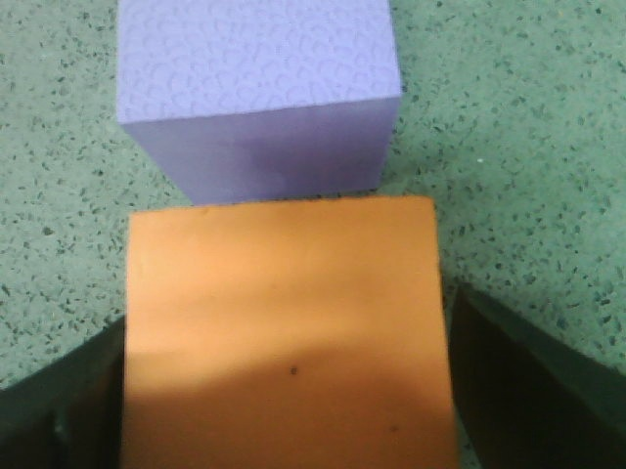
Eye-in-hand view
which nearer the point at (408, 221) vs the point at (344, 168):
The point at (408, 221)
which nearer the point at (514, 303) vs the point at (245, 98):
The point at (245, 98)
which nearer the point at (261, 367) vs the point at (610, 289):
The point at (261, 367)
